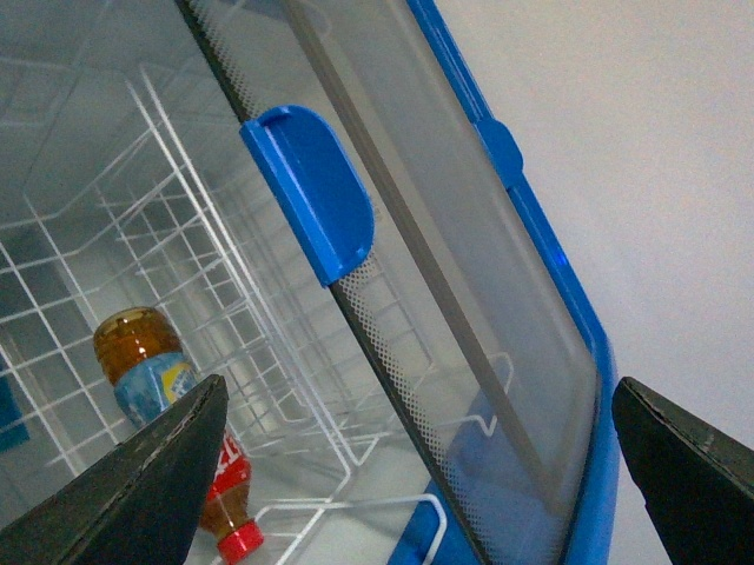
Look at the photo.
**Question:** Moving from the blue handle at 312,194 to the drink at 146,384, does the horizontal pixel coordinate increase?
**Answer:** No.

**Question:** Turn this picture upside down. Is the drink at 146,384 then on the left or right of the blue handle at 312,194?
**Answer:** Right.

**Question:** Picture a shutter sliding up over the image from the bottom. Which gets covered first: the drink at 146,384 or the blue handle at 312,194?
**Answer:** The drink.

